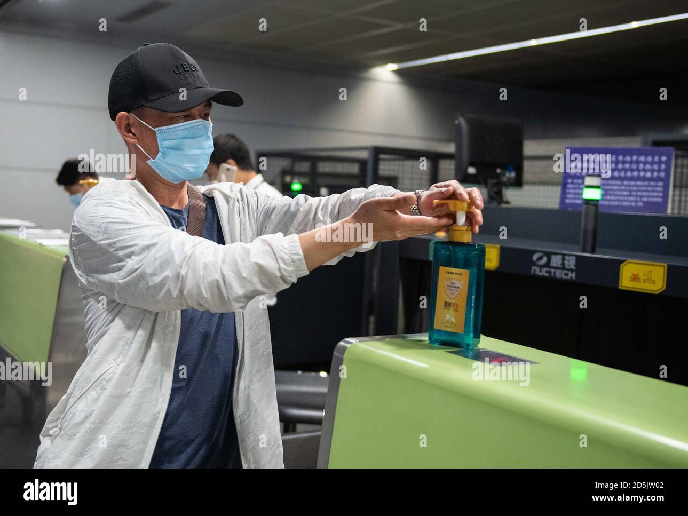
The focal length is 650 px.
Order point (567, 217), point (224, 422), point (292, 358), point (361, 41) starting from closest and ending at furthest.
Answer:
1. point (224, 422)
2. point (567, 217)
3. point (292, 358)
4. point (361, 41)

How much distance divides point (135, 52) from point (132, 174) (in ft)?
0.74

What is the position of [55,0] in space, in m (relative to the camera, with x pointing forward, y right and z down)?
(5.56, -2.45, -2.19)

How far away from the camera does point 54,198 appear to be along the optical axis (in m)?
6.57

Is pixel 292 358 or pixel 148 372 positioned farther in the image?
pixel 292 358

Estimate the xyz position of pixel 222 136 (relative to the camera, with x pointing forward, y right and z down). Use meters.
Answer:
(3.51, -0.65, -0.65)

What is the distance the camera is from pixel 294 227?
51.5 inches

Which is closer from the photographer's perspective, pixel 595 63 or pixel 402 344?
pixel 402 344

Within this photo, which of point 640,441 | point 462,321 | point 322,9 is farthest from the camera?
point 322,9

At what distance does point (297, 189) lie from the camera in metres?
5.16

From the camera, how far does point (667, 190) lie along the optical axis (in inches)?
107

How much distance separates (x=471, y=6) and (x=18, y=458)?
4553mm

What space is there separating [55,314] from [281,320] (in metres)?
1.60

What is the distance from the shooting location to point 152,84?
3.64ft

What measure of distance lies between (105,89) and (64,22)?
0.72 metres

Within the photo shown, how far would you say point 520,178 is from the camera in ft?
11.9

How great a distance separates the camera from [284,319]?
3.97 metres

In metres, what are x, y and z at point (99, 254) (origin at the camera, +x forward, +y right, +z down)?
(1.00, -0.37, 0.00)

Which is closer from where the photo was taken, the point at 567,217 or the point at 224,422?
the point at 224,422

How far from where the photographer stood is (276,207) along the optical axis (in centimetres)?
131

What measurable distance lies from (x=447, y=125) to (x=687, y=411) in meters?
8.64

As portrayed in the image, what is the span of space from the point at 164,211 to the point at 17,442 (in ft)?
6.21

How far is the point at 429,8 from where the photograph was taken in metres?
5.35
